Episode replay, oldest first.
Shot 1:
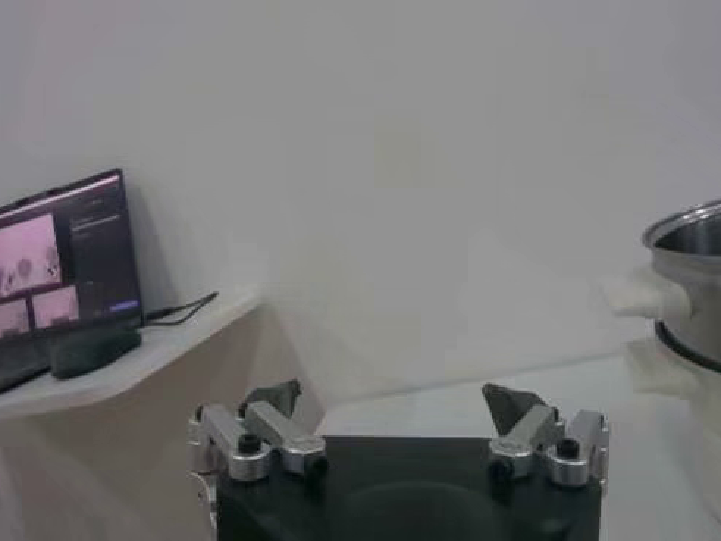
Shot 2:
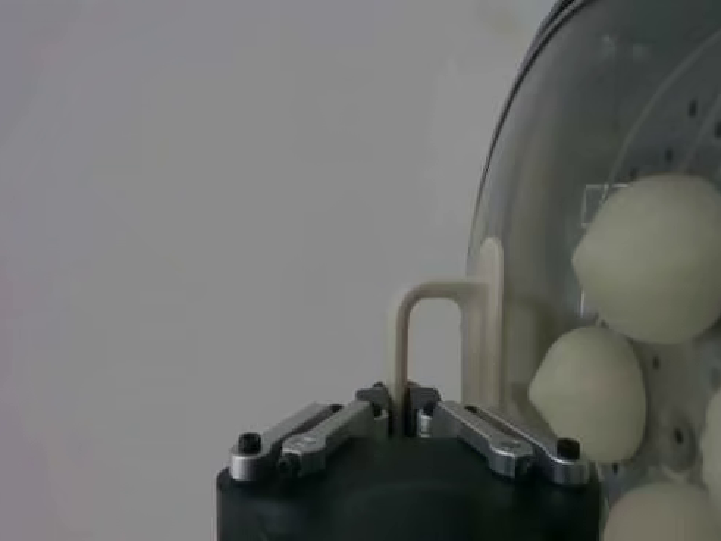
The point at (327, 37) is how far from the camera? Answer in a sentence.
The point at (327, 37) has a depth from the camera of 53.2 centimeters.
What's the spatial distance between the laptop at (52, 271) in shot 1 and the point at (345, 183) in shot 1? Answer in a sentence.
The laptop at (52, 271) in shot 1 and the point at (345, 183) in shot 1 sit about 52.7 centimeters from each other.
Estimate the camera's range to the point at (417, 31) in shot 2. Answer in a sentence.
The point at (417, 31) in shot 2 is at a depth of 53.4 centimeters.
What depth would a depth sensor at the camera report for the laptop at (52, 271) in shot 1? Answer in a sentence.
The distance from the camera to the laptop at (52, 271) in shot 1 is 82.9 centimeters.
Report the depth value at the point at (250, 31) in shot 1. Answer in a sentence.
From the lens, the point at (250, 31) in shot 1 is about 71.8 centimeters away.
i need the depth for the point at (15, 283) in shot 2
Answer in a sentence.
Seen from the camera, the point at (15, 283) in shot 2 lies at a depth of 52.5 centimeters.
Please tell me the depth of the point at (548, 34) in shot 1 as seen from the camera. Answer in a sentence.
The camera sees the point at (548, 34) in shot 1 at a depth of 62.1 centimeters.
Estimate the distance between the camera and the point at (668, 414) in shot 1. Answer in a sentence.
The distance between the lens and the point at (668, 414) in shot 1 is 50.7 centimeters.
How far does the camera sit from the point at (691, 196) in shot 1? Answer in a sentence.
The point at (691, 196) in shot 1 is at a depth of 61.6 centimeters.
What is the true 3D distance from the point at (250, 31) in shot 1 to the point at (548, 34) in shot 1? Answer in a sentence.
The point at (250, 31) in shot 1 and the point at (548, 34) in shot 1 are 42.2 centimeters apart.
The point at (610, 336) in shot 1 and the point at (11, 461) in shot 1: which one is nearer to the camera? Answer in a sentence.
Looking at the point at (610, 336) in shot 1 and the point at (11, 461) in shot 1, the camera sits closer to the point at (610, 336) in shot 1.
